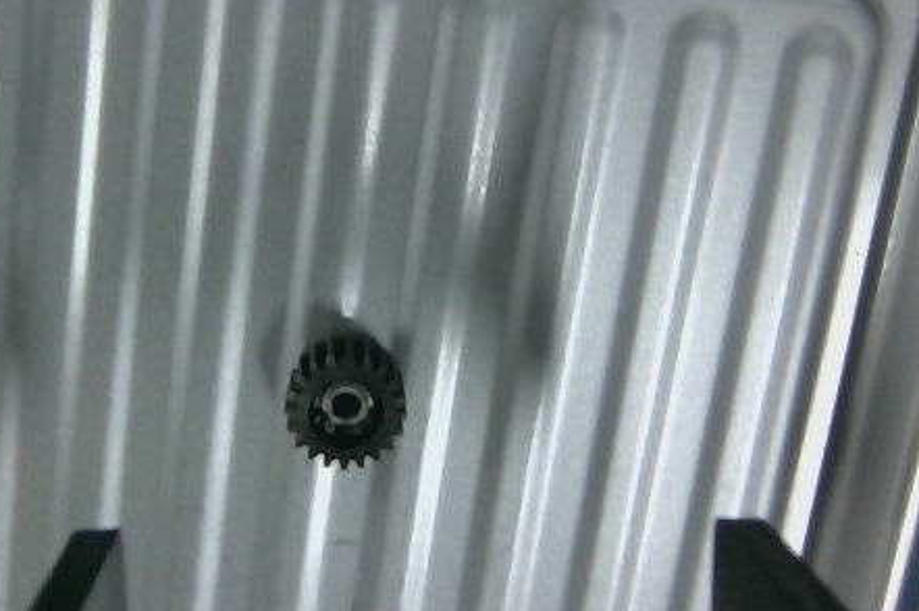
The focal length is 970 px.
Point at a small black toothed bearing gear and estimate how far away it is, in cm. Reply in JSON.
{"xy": [344, 393], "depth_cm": 17.2}
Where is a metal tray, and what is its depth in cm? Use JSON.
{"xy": [196, 63], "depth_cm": 17.1}
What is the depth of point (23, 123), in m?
0.173
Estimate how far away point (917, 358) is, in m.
0.175
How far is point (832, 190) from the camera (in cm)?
17.3
